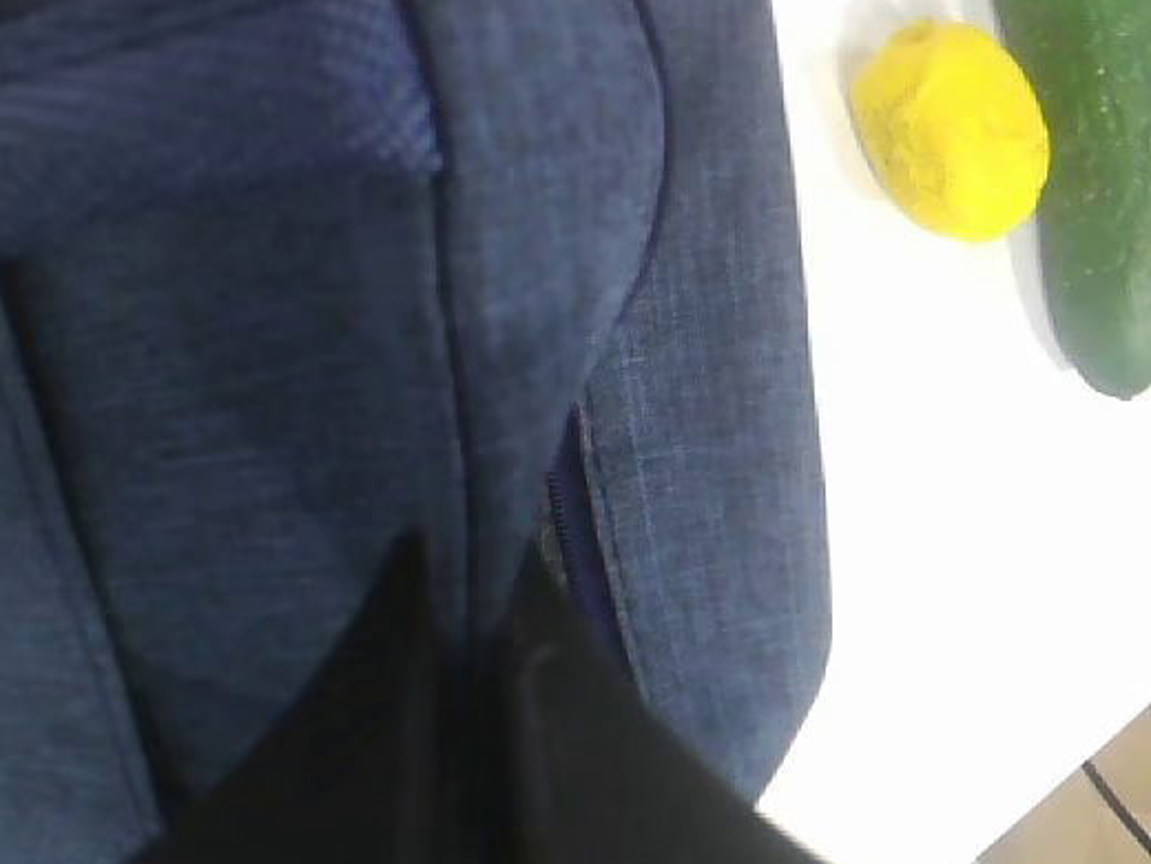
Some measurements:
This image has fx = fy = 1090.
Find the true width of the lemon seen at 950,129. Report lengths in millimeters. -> I'd estimate 65 mm.
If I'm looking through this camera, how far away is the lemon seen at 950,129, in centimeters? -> 30.2 cm.
